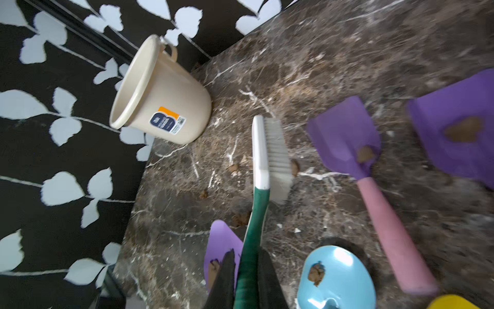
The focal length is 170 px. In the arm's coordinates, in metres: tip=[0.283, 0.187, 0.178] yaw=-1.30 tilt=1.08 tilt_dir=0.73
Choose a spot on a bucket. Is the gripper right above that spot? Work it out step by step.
Bucket: at (162, 103)
Spot straight below the gripper: (245, 257)
Gap right in the image ≈ -0.252 m
Gap up in the image ≈ 0.261 m
Image right, in the arm's axes = (cos(yaw), sin(yaw)) = (cos(-1.30), sin(-1.30)) = (0.267, -0.964)
Image up, in the arm's axes = (-sin(yaw), cos(yaw)) = (0.964, 0.267)
Move = gap right × image right + gap up × image up = -0.252 × (0.267, -0.964) + 0.261 × (0.964, 0.267) = (0.184, 0.313) m
Goal = tip + move = (0.283, 0.187) + (0.184, 0.313) = (0.467, 0.500) m
Distance to move = √(0.184² + 0.313²) = 0.363 m
Lined up (within 0.02 m)? 0.363 ≥ 0.02, so no
